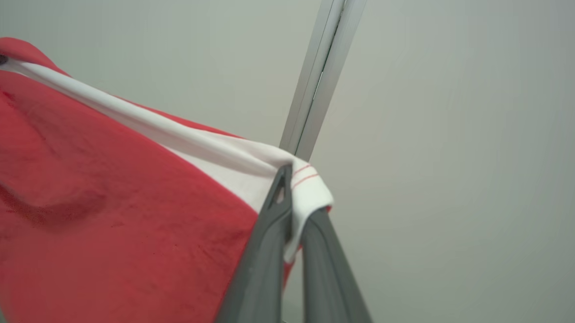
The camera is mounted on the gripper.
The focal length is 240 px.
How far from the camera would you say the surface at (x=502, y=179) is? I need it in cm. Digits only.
40.5
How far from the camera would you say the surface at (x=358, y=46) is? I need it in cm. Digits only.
41.7
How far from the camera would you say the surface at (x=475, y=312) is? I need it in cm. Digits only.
48.6
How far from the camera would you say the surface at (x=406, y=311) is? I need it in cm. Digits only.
53.2
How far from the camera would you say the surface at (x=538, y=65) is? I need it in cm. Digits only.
34.5
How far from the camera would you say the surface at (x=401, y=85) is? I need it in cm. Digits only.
41.4
